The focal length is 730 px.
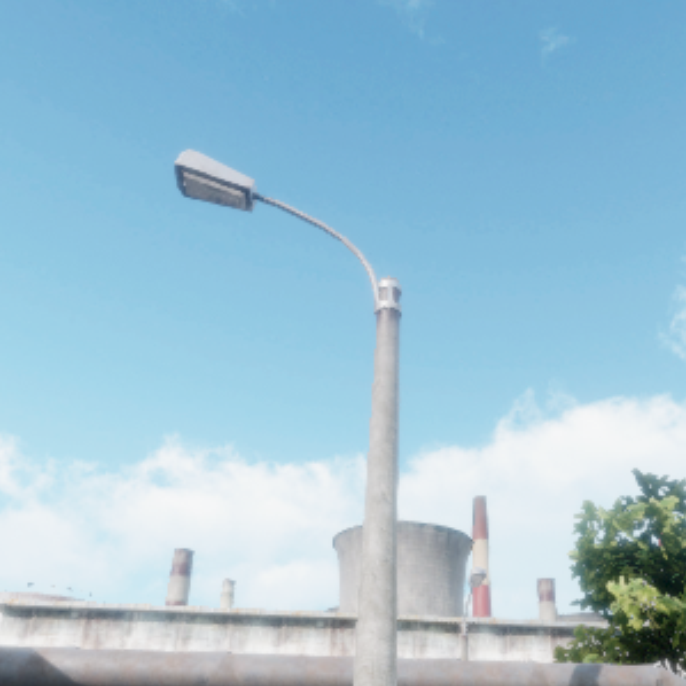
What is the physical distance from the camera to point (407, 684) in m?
8.80

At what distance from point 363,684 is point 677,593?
8.03 metres

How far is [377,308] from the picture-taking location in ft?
27.0

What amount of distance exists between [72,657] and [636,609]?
8347 millimetres

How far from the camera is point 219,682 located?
8779 millimetres

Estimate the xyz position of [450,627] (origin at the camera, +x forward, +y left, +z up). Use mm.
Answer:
(27641, -4349, -11615)

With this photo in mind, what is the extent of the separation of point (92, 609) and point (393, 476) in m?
24.2

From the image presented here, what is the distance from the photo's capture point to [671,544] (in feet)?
40.2

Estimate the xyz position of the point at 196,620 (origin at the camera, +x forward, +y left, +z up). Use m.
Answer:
(27.52, 5.51, -10.83)

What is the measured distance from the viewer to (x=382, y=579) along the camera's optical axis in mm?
6464

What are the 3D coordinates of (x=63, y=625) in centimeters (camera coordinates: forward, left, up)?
(2728, 1017, -1070)

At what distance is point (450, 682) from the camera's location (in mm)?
8818

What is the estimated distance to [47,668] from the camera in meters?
8.81

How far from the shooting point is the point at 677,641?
1014cm

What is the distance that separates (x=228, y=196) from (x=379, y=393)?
296cm

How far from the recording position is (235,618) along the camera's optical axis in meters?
27.6
